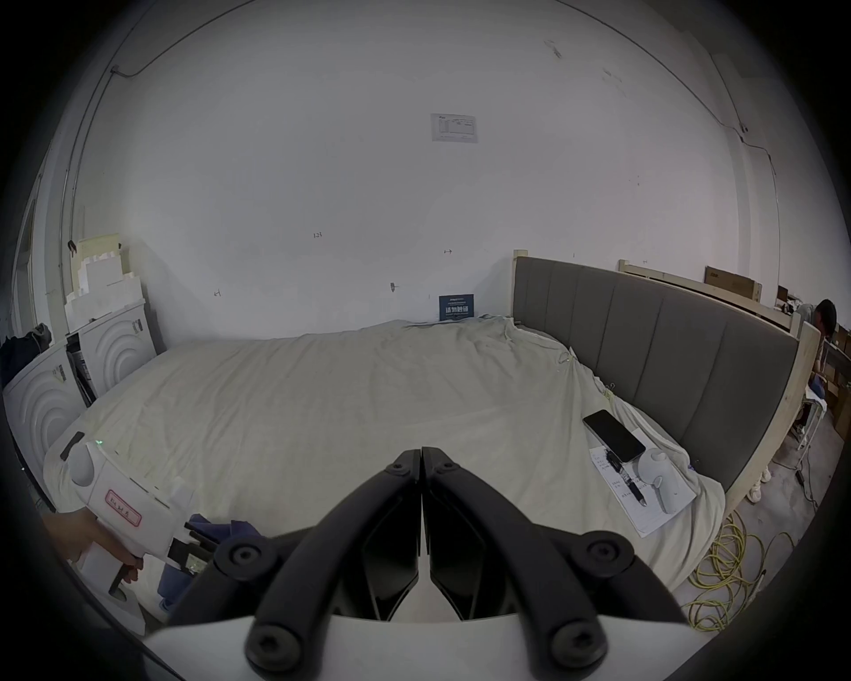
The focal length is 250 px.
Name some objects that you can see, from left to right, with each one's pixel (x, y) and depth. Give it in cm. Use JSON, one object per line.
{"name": "dark blue sign", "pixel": [461, 307], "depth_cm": 127.2}
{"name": "black smartphone", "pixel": [611, 432], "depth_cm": 41.5}

